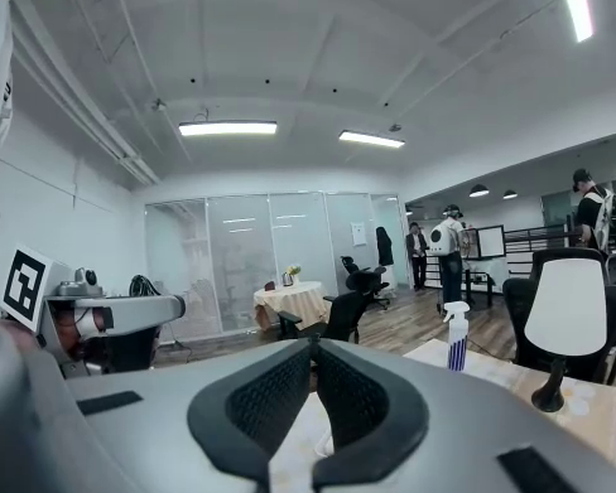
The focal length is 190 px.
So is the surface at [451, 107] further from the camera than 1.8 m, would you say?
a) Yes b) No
a) Yes
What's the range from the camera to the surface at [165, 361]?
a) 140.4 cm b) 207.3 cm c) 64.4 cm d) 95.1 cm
b) 207.3 cm
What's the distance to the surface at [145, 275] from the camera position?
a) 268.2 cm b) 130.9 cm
a) 268.2 cm
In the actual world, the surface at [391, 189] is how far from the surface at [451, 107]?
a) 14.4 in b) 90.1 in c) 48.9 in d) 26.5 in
b) 90.1 in
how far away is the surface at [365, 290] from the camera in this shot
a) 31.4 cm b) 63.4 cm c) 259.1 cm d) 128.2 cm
d) 128.2 cm
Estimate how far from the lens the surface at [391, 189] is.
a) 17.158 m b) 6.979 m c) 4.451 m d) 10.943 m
c) 4.451 m
